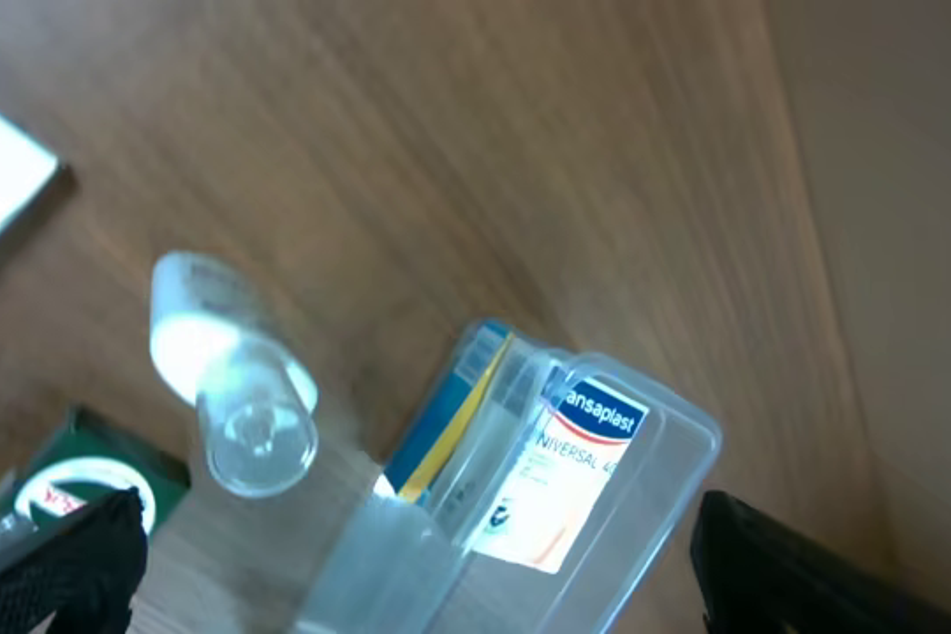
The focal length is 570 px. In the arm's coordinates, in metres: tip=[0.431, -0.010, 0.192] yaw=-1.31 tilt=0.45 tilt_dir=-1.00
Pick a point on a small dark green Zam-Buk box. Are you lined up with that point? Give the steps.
Small dark green Zam-Buk box: pixel (94, 460)
Spot straight below the gripper: (241, 260)
Gap right in the image ≈ -0.073 m
Gap up in the image ≈ -0.078 m
Image right, in the arm's axes = (cos(yaw), sin(yaw)) = (cos(-1.31), sin(-1.31)) = (0.258, -0.966)
Image up, in the arm's axes = (-sin(yaw), cos(yaw)) = (0.966, 0.258)
Move = gap right × image right + gap up × image up = -0.073 × (0.258, -0.966) + (-0.078) × (0.966, 0.258) = (-0.094, 0.050) m
New position = tip + move = (0.431, -0.010) + (-0.094, 0.050) = (0.337, 0.040) m
Length of the move = √((-0.094)² + 0.050²) = 0.106 m
Lined up (within 0.02 m)? 0.106 ≥ 0.02, so no
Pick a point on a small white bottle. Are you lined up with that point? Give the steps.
Small white bottle: pixel (228, 367)
Spot straight below the gripper: (241, 260)
Gap right in the image ≈ -0.020 m
Gap up in the image ≈ -0.008 m
Image right, in the arm's axes = (cos(yaw), sin(yaw)) = (cos(-1.31), sin(-1.31)) = (0.258, -0.966)
Image up, in the arm's axes = (-sin(yaw), cos(yaw)) = (0.966, 0.258)
Move = gap right × image right + gap up × image up = -0.020 × (0.258, -0.966) + (-0.008) × (0.966, 0.258) = (-0.013, 0.017) m
New position = tip + move = (0.431, -0.010) + (-0.013, 0.017) = (0.418, 0.007) m
Length of the move = √((-0.013)² + 0.017²) = 0.021 m
Lined up (within 0.02 m)? 0.021 ≥ 0.02, so no
